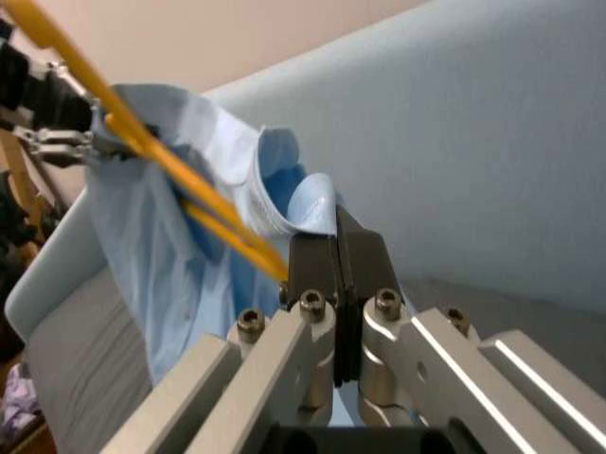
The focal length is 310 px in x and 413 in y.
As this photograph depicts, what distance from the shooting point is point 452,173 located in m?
0.524

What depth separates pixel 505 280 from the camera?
1.752 feet

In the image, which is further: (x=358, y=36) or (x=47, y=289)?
(x=47, y=289)

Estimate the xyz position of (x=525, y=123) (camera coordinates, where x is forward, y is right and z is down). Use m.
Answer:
(0.443, 0.332, -0.116)

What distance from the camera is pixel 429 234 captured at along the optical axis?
0.587m

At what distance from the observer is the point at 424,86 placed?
1.659ft

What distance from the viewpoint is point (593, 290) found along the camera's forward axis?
1.510 feet

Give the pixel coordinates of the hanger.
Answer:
[162,165]

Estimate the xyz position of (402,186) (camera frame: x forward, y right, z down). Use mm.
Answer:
(583, 198, -60)

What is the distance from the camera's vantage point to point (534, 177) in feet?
1.493

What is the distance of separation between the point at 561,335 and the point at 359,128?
0.406 meters

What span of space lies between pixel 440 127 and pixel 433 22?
0.407 feet

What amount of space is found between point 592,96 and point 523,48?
9.5 centimetres

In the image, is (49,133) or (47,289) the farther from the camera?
(47,289)

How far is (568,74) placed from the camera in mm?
397

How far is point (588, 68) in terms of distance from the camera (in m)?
0.384

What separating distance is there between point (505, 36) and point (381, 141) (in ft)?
0.726

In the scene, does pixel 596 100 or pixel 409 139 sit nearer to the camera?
pixel 596 100
